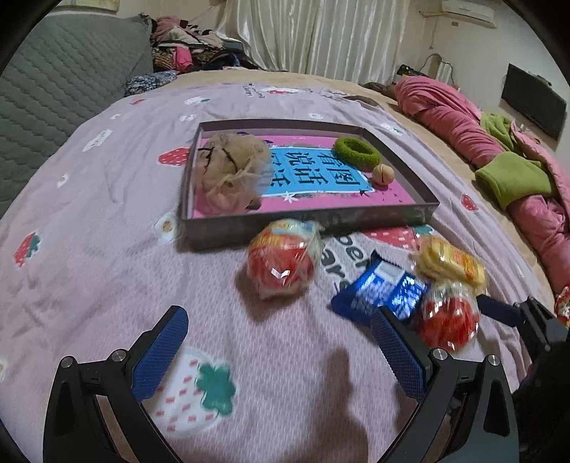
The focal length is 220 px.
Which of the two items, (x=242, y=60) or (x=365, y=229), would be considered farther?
(x=242, y=60)

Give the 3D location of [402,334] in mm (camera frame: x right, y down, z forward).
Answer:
(53, 40, 81)

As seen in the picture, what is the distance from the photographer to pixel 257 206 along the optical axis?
0.225 metres

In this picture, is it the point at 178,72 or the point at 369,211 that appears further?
the point at 178,72

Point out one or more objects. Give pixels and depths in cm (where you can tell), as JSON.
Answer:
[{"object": "shallow grey box", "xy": [306, 216], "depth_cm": 19.3}, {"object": "beige net pouch", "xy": [231, 171]}, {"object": "pink strawberry sheet", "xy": [106, 249], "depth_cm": 15.6}, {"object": "blue packet", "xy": [381, 289], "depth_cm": 15.1}, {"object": "green hair ring", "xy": [356, 151]}, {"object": "yellow wafer pack", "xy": [451, 265], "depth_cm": 16.2}]

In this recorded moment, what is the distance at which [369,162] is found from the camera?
0.296m

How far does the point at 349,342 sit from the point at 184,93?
74.4 centimetres

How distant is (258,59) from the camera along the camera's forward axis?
1.729 m

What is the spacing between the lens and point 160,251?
17.2 cm

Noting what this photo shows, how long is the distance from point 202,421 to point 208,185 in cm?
19.4

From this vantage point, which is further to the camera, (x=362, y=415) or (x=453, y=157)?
(x=453, y=157)

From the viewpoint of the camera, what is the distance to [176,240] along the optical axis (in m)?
0.185

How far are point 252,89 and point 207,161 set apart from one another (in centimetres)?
55.9

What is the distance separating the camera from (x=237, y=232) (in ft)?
0.616

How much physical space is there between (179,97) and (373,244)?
2.030 feet

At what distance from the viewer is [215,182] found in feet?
0.652

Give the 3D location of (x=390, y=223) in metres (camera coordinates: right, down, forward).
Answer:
(0.126, -0.023, 0.233)

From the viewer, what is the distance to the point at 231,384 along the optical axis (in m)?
0.112
